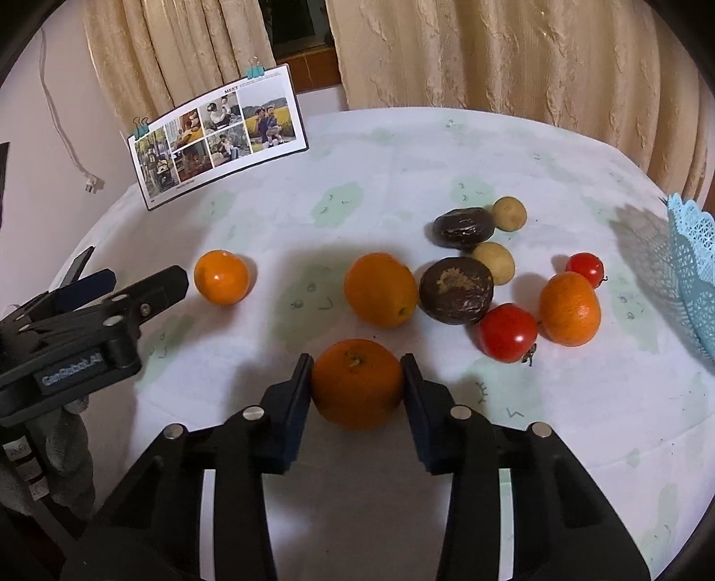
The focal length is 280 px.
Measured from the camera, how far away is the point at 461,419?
0.236ft

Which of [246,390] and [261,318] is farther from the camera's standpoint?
[261,318]

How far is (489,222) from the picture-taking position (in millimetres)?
155

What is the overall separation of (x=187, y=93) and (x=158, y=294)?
2.618 feet

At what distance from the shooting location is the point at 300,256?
0.197 metres

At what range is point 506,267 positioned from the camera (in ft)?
0.458

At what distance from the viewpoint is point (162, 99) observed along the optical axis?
0.503 meters

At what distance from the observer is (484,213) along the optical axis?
0.157 m

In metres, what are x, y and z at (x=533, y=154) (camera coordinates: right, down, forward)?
(0.233, -0.180, 0.267)

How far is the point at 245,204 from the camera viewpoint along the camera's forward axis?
274 millimetres

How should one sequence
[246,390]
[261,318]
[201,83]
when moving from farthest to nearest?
[201,83] → [261,318] → [246,390]

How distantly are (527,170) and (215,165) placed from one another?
16.59 inches

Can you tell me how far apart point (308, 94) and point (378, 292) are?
0.743m

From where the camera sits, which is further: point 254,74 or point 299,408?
point 254,74

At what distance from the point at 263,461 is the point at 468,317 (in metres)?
0.108

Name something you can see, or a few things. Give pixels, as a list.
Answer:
- light blue lacy basket [693, 268]

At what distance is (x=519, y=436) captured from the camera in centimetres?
6.7

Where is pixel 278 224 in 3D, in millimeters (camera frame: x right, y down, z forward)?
(-67, -61, 232)
